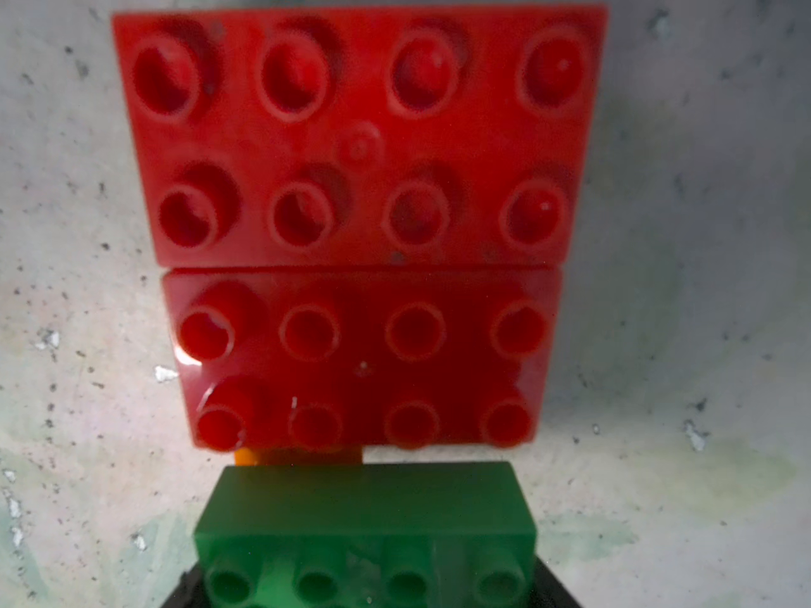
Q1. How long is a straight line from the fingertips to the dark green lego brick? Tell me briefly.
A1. 2.5 centimeters, roughly.

